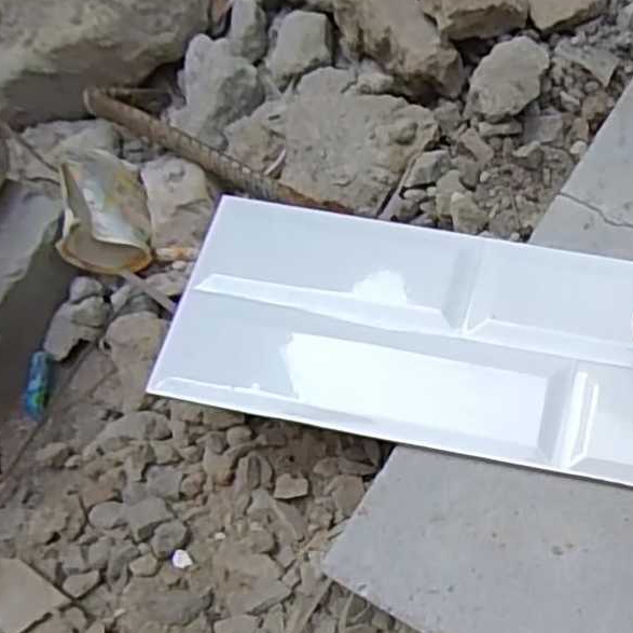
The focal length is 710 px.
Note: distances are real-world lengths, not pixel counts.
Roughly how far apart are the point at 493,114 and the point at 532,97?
1.32 inches

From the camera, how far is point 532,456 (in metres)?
0.389

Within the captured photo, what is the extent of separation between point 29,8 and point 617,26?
1.576 feet

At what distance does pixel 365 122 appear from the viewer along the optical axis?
1.933ft

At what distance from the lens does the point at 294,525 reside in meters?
0.501

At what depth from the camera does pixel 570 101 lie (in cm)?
57.1

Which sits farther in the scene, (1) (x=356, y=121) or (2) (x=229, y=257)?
(1) (x=356, y=121)

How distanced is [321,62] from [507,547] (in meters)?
0.439

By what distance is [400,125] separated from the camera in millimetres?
579

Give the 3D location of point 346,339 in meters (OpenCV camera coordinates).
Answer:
(0.022, 0.016, 0.459)

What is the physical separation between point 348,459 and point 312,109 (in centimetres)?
28.2

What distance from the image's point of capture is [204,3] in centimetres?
69.0

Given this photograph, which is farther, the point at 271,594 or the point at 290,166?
the point at 290,166

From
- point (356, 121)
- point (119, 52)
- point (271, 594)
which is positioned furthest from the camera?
point (119, 52)

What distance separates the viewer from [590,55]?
58.3 cm

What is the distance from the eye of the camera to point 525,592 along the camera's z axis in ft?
1.182

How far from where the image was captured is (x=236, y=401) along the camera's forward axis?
453 millimetres

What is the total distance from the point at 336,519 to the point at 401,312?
0.499 feet

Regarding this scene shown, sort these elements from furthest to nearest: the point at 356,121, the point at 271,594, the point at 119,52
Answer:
the point at 119,52 → the point at 356,121 → the point at 271,594

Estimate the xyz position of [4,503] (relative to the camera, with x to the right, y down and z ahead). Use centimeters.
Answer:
(-22.2, 14.5, 59.0)

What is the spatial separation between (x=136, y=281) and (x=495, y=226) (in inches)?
11.06

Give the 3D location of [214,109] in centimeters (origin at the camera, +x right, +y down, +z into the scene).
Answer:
(-7.0, -15.9, 64.3)
